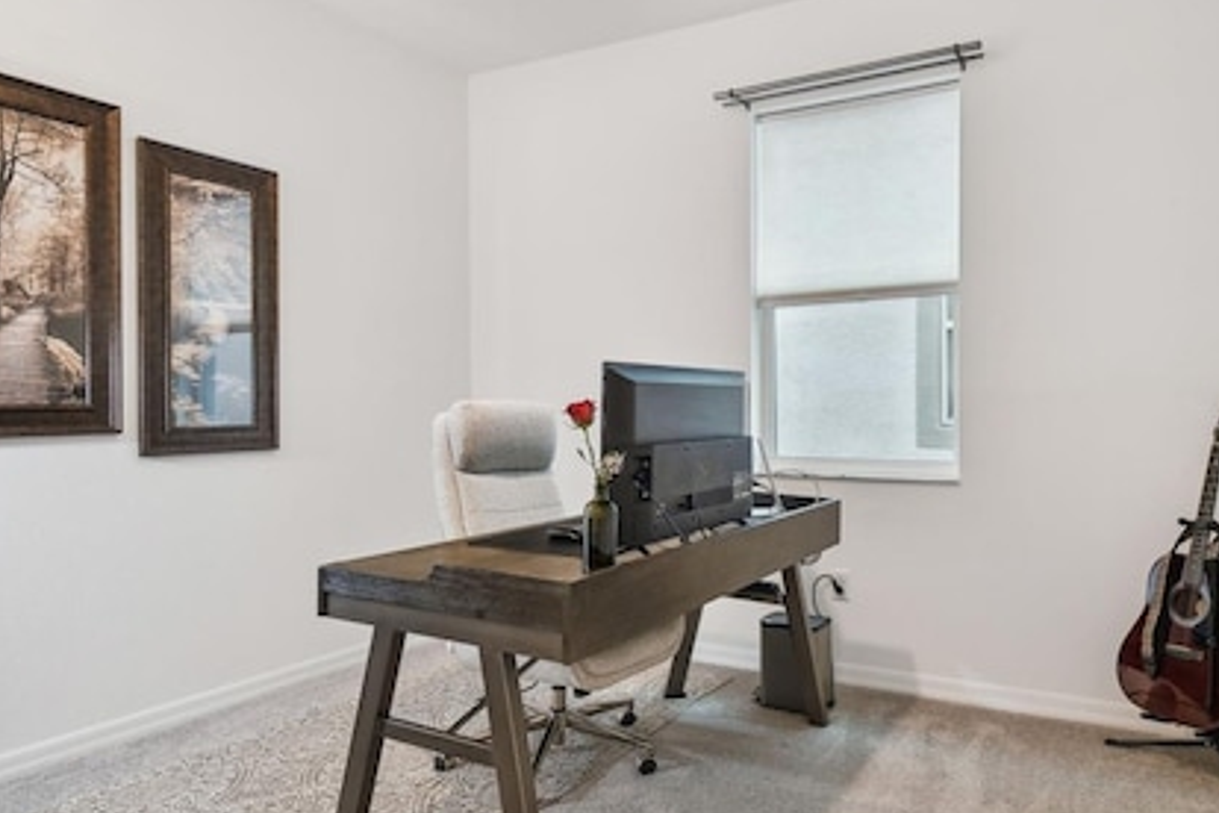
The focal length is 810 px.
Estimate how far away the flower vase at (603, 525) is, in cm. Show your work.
Edge pixels: (600, 488), (600, 569)
True size ≈ 17.7 cm
Size in the image = 569 − 488 = 81 px
Distance from the camera = focal length × true size / size in the image = 810 × 17.7 / 81 = 177.0 cm
